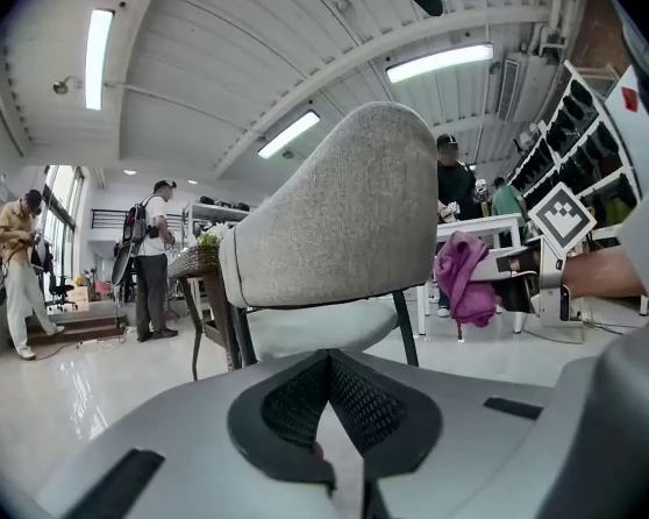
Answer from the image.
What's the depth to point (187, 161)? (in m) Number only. 2.69
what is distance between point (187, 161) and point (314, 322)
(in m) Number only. 4.07
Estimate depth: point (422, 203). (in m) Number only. 0.23
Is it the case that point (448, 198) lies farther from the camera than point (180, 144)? no
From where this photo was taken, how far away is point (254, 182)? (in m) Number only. 4.08
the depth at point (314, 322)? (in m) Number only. 0.43
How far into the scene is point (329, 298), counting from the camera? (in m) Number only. 0.20
